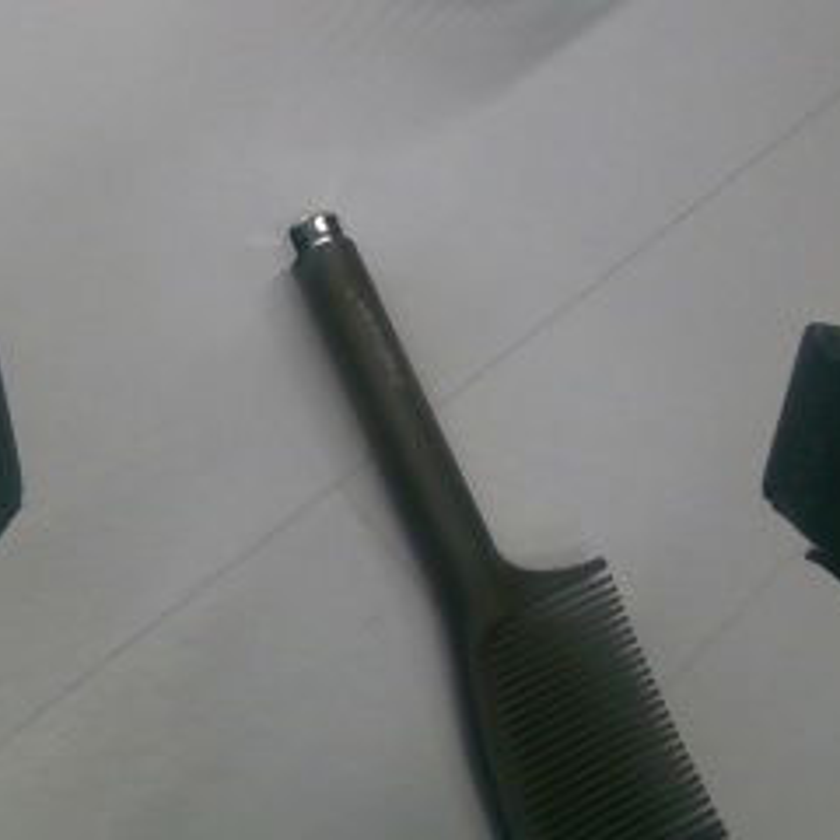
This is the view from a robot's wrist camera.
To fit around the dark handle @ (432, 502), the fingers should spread 0.02m.
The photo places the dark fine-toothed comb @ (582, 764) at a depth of 0.18m.
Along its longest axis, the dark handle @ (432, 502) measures 0.11m.
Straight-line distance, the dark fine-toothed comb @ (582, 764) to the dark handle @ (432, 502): 0.07m.
